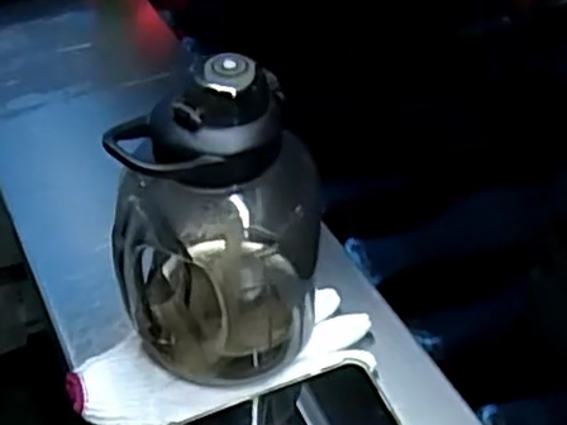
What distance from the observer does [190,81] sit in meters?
0.419

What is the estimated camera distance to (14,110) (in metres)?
0.669

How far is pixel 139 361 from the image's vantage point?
20.79 inches

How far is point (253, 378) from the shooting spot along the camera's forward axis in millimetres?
518

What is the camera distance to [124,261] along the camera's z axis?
1.513 feet

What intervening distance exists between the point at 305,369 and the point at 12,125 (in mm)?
324

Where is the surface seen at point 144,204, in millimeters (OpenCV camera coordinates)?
(-81, -5, 472)

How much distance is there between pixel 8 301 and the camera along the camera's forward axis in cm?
99.0

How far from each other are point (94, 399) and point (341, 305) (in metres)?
0.175

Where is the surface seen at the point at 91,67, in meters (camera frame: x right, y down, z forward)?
(-0.167, -0.125, 0.702)

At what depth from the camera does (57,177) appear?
2.131ft

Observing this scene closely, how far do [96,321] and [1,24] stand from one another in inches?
12.33

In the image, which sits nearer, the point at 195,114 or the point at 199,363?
the point at 195,114

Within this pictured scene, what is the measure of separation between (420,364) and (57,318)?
0.245m

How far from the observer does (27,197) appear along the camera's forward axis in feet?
2.093

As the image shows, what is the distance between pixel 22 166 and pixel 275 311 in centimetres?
25.4

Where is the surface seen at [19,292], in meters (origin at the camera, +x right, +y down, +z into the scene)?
(-0.322, 0.098, 0.979)

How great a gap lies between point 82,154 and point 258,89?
27.8 cm

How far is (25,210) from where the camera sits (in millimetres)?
631
